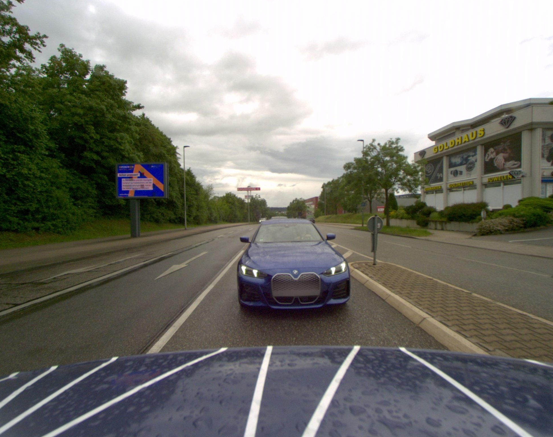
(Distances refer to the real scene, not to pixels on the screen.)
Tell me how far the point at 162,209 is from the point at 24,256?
25.0m

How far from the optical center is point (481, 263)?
892 centimetres

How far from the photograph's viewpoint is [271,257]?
14.7ft

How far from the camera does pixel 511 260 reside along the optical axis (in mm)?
9697

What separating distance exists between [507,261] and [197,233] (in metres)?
22.6

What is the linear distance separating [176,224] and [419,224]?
110ft

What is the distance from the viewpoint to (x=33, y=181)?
1397cm

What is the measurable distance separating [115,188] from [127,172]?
5.93 meters

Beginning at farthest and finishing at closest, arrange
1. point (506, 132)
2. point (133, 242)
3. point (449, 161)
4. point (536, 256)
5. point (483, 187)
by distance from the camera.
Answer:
1. point (449, 161)
2. point (483, 187)
3. point (506, 132)
4. point (133, 242)
5. point (536, 256)

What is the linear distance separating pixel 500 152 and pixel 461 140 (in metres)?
4.73

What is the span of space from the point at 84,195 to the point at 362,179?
78.7 ft

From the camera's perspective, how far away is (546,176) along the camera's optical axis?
23.2 metres

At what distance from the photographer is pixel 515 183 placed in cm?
2666

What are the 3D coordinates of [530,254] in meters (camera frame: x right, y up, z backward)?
(10.21, -1.46, -10.66)

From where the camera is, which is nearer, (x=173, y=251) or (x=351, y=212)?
(x=173, y=251)

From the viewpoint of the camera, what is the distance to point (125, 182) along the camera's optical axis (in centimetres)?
1941

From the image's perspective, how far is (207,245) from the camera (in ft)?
49.9

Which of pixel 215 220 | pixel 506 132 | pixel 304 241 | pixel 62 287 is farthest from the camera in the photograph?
pixel 215 220

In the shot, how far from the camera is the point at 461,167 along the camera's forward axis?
103 ft

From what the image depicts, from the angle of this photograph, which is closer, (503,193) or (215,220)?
(503,193)

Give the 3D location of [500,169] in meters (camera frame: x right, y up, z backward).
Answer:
(22.37, 4.83, -26.30)

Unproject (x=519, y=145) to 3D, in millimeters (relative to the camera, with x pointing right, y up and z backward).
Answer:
(22470, 6719, -24459)

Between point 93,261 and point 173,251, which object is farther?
point 173,251
